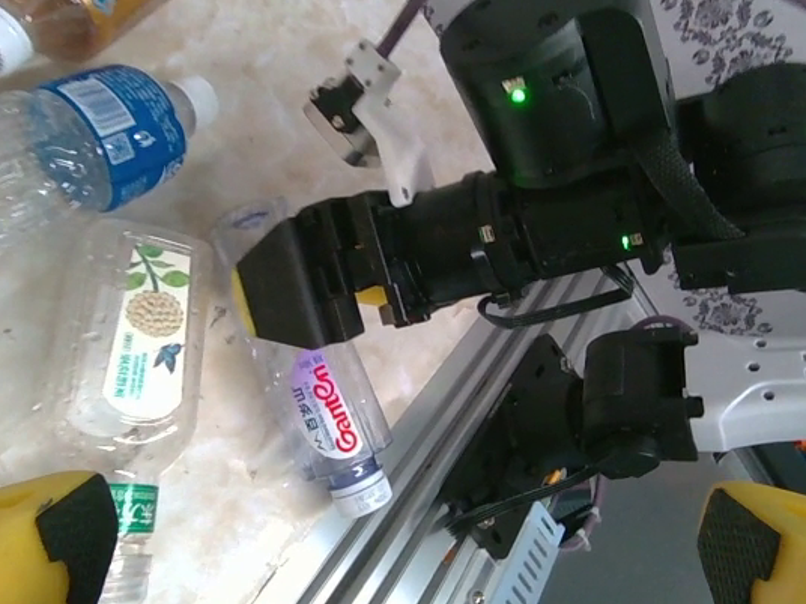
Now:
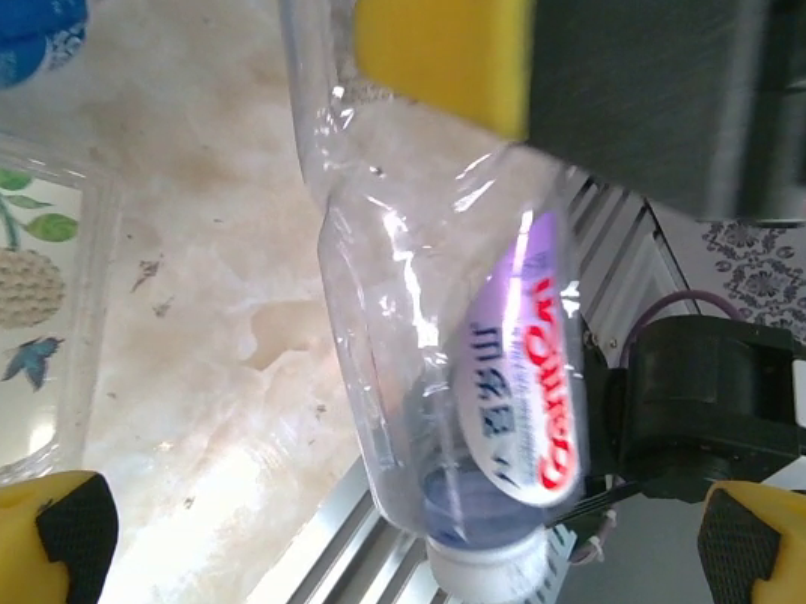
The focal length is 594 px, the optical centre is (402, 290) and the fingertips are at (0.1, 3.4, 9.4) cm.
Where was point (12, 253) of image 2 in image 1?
[155, 293]
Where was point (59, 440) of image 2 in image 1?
[183, 406]
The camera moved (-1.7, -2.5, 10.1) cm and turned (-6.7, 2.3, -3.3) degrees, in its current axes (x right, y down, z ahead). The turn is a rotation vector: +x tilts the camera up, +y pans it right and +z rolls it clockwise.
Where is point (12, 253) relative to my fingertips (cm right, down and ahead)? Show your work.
Same point in image 1: (155, 293)
Lens distortion: small
Without the rotation = (155, 293) rotated by (6.7, -2.3, 3.3) degrees = (127, 207)
Parallax in x = 127 - 12 = 115 px
Pixels from centre = 127 - 402 = -275 px
Depth = (focal length * move right - pixels from centre * move ahead) / parallax = (594 * (-1.7) - (-275) * 10.1) / 115 = (-1009.8 - (-2777.5)) / 115 = 1767.7 / 115 = 15.4 cm
Right of the camera = (x - centre x) * depth / focal length = (12 - 402) * 15.4 / 594 = -10.1 cm
Down from the camera = (y - centre y) * depth / focal length = (253 - 290) * 15.4 / 594 = -1.0 cm
Offset = (right, down, depth) - fingertips = (-10.1, -1.0, 15.4) - (0.1, 3.4, 9.4) = (-10.2, -4.4, 6.0) cm
Would the fingertips close on that exact spot? no
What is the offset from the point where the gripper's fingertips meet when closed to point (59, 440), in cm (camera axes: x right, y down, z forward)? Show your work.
Same point in image 1: (183, 406)
Lens distortion: small
Without the rotation = (183, 406) rotated by (6.7, -2.3, 3.3) degrees = (155, 323)
Parallax in y = 323 - 440 = -117 px
Pixels from centre = 323 - 290 = 33 px
Depth = (focal length * move down - pixels from centre * move ahead) / parallax = (594 * (-2.5) - 33 * 10.1) / (-117) = (-1485 - 333.3) / (-117) = -1818.3 / (-117) = 15.5 cm
Right of the camera ~ -9.1 cm
Down from the camera ~ 4.0 cm
Offset = (right, down, depth) - fingertips = (-9.1, 4.0, 15.5) - (0.1, 3.4, 9.4) = (-9.2, 0.6, 6.1) cm
Would the fingertips close on that exact spot? no
